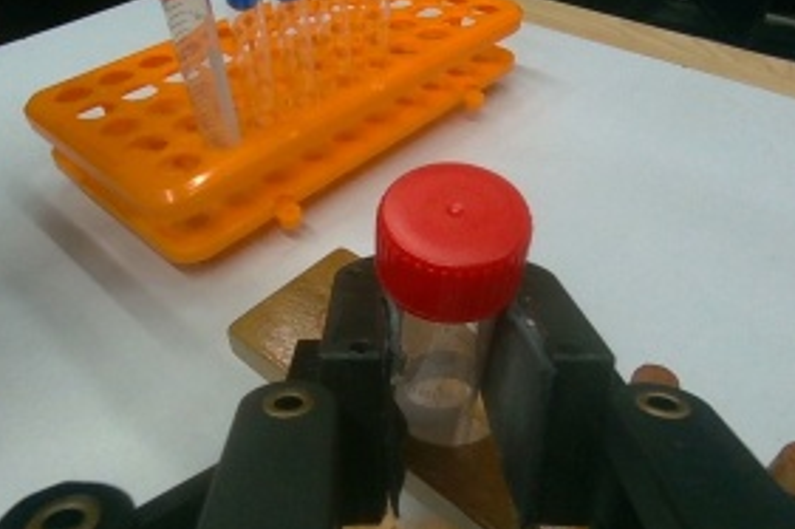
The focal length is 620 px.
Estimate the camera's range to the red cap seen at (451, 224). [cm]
Approximately 6.6 centimetres.
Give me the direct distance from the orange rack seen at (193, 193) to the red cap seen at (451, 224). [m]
It comes to 0.188 metres.
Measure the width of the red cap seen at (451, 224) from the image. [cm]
About 1.6 centimetres across.
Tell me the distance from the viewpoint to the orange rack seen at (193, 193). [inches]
9.2 inches from the camera.
